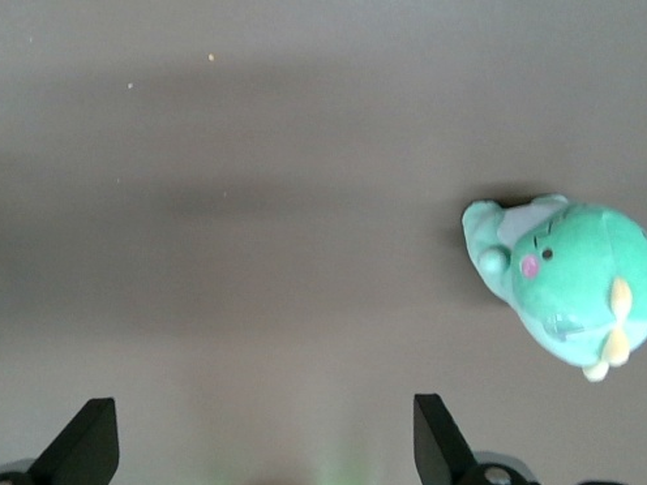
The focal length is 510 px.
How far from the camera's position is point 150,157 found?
49.1 centimetres

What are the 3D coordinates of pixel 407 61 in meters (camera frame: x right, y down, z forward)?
(0.076, -0.164, 0.454)

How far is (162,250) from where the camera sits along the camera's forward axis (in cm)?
53.4

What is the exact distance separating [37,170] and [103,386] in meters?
0.28

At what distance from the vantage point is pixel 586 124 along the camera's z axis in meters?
0.48

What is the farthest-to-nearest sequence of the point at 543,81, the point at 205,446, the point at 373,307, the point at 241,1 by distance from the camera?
the point at 205,446 → the point at 373,307 → the point at 543,81 → the point at 241,1

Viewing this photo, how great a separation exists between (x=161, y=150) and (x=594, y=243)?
0.38 meters

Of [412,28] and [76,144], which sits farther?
[76,144]

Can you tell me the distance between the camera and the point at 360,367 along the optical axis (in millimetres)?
597

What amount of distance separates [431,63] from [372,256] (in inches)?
7.88

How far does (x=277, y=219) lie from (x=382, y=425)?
300 mm

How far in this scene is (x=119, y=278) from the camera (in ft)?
1.80

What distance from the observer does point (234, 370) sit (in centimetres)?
60.1

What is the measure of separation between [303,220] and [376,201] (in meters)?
0.08

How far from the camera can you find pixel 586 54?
0.45 m

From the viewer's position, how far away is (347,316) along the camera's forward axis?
0.57 metres

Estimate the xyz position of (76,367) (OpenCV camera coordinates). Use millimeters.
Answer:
(-299, 151, 600)

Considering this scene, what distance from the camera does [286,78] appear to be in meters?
0.46

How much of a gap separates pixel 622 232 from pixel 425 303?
237mm

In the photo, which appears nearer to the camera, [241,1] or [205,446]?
[241,1]

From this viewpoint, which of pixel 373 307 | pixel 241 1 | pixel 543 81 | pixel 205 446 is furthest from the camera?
pixel 205 446

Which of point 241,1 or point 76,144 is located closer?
point 241,1

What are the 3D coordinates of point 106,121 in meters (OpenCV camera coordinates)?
(-0.212, -0.118, 0.476)
